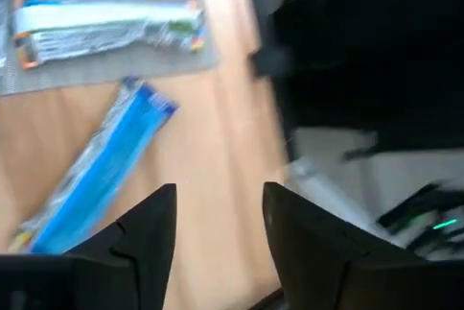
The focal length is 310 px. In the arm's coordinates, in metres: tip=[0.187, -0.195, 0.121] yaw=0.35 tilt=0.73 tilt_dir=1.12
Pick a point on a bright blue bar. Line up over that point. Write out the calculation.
Bright blue bar: pixel (97, 176)
Going straight down, the gripper lands at: (117, 192)
Gap right in the picture ≈ -0.013 m
Gap up in the picture ≈ 0.011 m
Picture right, in the arm's axes = (cos(yaw), sin(yaw)) = (cos(0.35), sin(0.35)) = (0.939, 0.343)
Picture up, in the arm's axes = (-sin(yaw), cos(yaw)) = (-0.343, 0.939)
Move = gap right × picture right + gap up × picture up = -0.013 × (0.939, 0.343) + 0.011 × (-0.343, 0.939) = (-0.016, 0.006) m
Target = tip + move = (0.187, -0.195) + (-0.016, 0.006) = (0.171, -0.189) m
Distance to move = √((-0.016)² + 0.006²) = 0.017 m
Lined up before the move (within 0.02 m)? 0.017 < 0.02, so yes
